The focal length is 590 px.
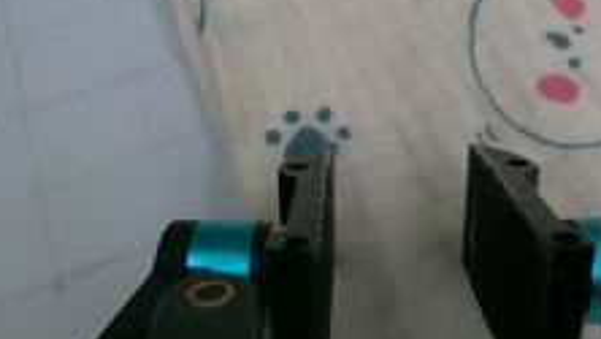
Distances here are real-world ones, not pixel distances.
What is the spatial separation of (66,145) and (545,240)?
9.9 centimetres

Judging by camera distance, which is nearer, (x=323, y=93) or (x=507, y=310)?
(x=507, y=310)

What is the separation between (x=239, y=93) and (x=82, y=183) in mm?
37

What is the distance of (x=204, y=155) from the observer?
123mm

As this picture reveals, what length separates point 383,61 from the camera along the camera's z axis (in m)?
0.128

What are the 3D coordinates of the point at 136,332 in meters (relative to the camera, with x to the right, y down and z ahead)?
(-0.019, 0.019, 0.070)

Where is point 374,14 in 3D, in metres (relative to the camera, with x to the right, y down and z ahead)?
(0.017, -0.035, 0.133)

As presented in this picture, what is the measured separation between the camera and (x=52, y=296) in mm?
115

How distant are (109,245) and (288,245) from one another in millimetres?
58

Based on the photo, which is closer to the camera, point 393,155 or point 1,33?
point 393,155

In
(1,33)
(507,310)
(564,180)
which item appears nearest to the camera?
(507,310)

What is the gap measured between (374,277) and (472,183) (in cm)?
2.9

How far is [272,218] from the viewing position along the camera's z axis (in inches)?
4.59

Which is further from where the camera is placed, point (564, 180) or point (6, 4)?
point (6, 4)

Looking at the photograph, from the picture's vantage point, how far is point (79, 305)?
114 mm

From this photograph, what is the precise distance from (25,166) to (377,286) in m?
0.077

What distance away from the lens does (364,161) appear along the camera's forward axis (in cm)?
11.9

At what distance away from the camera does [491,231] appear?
8.3 centimetres

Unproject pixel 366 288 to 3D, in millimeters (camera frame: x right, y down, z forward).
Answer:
(13, 22, 109)

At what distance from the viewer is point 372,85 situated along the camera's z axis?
0.126 metres

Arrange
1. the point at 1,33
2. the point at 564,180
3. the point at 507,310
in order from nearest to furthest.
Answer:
the point at 507,310, the point at 564,180, the point at 1,33

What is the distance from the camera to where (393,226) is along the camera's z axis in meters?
0.114

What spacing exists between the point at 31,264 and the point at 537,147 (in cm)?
10.3
